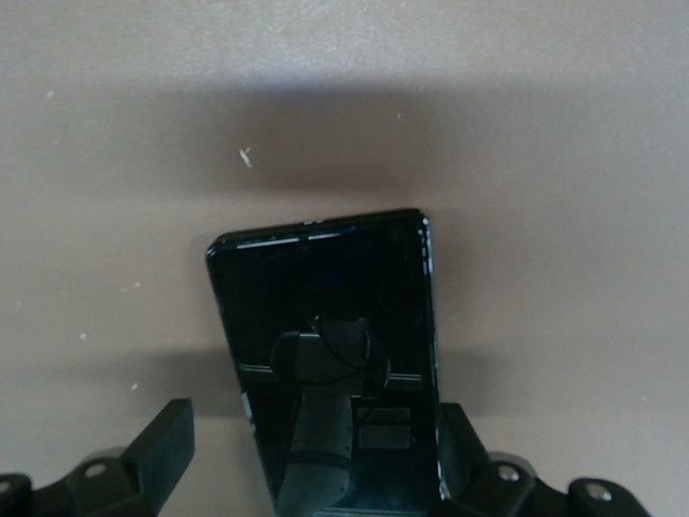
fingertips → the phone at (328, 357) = 3.5 cm.
